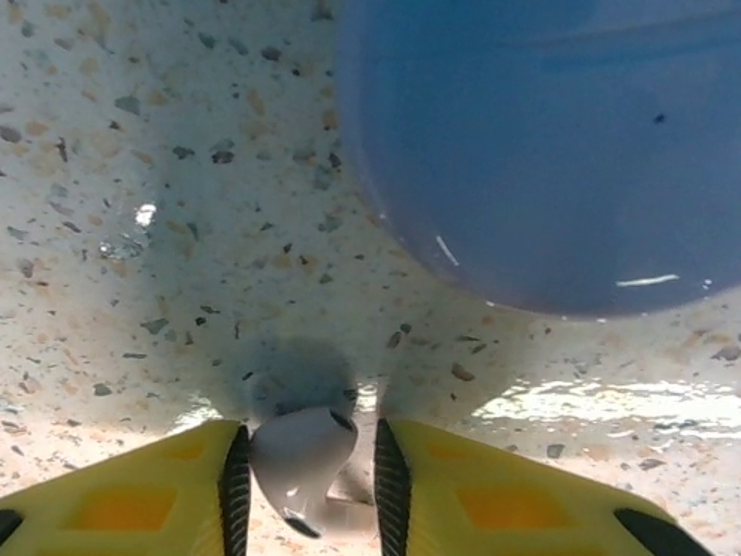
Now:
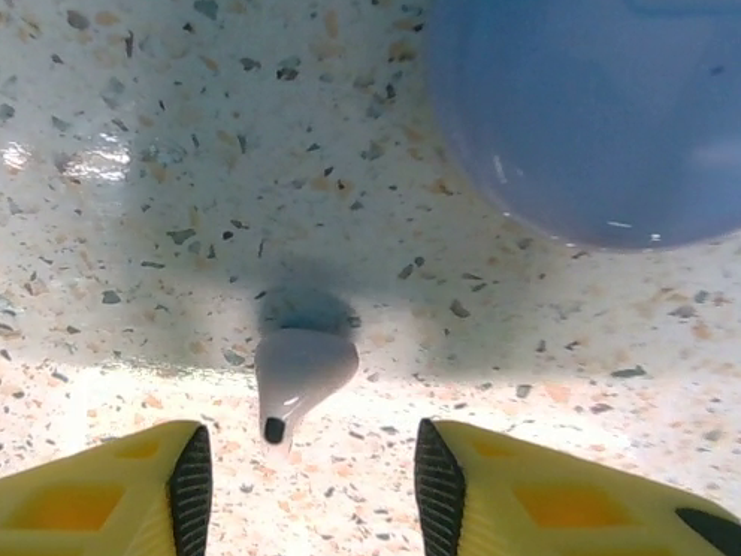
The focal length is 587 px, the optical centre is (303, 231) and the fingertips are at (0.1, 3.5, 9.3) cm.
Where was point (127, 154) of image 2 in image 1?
[85, 254]
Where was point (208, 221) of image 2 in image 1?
[178, 310]
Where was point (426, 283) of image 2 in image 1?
[419, 349]
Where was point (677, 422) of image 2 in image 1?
out of view
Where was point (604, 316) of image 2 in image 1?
[631, 366]
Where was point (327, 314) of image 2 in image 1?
[321, 389]
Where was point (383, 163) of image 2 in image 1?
[343, 233]
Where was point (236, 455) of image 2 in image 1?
[260, 531]
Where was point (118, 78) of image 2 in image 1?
[60, 183]
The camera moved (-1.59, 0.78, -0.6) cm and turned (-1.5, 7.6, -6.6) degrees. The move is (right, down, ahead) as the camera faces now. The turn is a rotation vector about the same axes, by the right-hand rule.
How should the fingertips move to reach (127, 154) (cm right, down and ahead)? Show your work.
In image 1: (85, 254)
Lens distortion: small
Without the rotation = (85, 254) rotated by (1.5, -7.6, 6.6) degrees = (-9, 208)
Parallax in x = -9 - 127 = -136 px
Pixels from centre = -9 - 303 = -312 px
Depth = (focal length * move right - pixels from centre * move ahead) / parallax = (587 * (-1.59) - (-312) * (-0.6)) / (-136) = (-933.33 - 187.2) / (-136) = -1120.53 / (-136) = 8.2 cm
Right of the camera = (x - centre x) * depth / focal length = (127 - 303) * 8.2 / 587 = -2.5 cm
Down from the camera = (y - centre y) * depth / focal length = (154 - 231) * 8.2 / 587 = -1.1 cm
Offset = (right, down, depth) - fingertips = (-2.5, -1.1, 8.2) - (0.1, 3.5, 9.3) = (-2.6, -4.6, -1.1) cm
Would the fingertips close on that exact spot? no
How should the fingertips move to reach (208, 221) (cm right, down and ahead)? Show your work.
In image 1: (178, 310)
Lens distortion: small
Without the rotation = (178, 310) rotated by (1.5, -7.6, 6.6) degrees = (87, 277)
Parallax in x = 87 - 208 = -121 px
Pixels from centre = 87 - 303 = -216 px
Depth = (focal length * move right - pixels from centre * move ahead) / parallax = (587 * (-1.59) - (-216) * (-0.6)) / (-121) = (-933.33 - 129.6) / (-121) = -1062.93 / (-121) = 8.8 cm
Right of the camera = (x - centre x) * depth / focal length = (208 - 303) * 8.8 / 587 = -1.4 cm
Down from the camera = (y - centre y) * depth / focal length = (221 - 231) * 8.8 / 587 = -0.1 cm
Offset = (right, down, depth) - fingertips = (-1.4, -0.1, 8.8) - (0.1, 3.5, 9.3) = (-1.5, -3.6, -0.5) cm
Would the fingertips close on that exact spot? no
